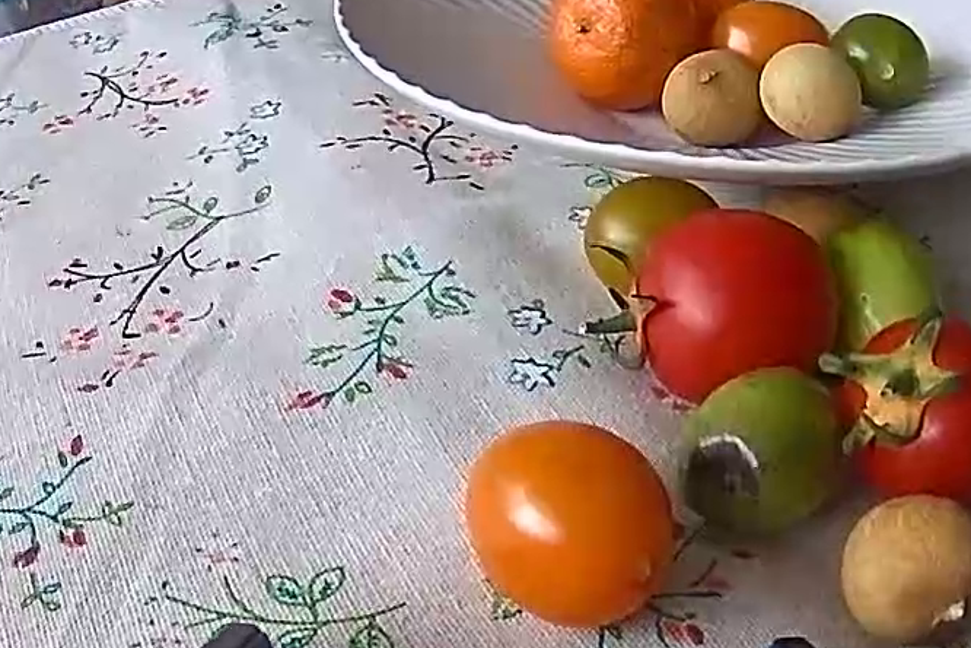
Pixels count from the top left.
- In a selfie-style mirrored version of this photo, is the red tomato at x=736, y=289 on the left side?
- Yes.
- To set a cup down right next to the green fruit at x=761, y=440, which side of the image should it go on, right or left?
- Right.
- To slide the smaller orange tomato at x=566, y=513 toward the red tomato at x=736, y=289, which way should I push it, left or right, from the camera's view?
- Right.
